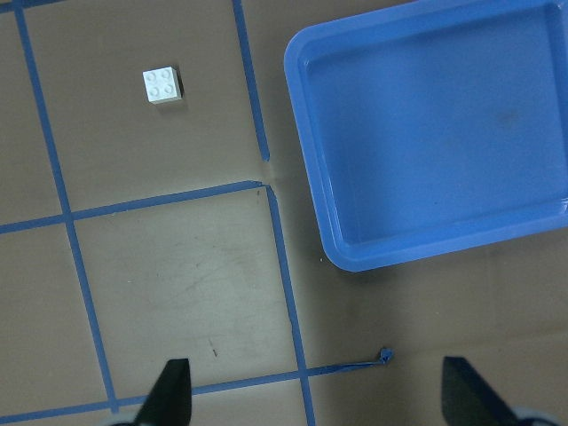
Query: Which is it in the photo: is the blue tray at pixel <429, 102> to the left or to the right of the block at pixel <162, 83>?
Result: Right
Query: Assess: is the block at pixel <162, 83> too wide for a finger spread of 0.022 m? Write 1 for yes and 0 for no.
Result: 1
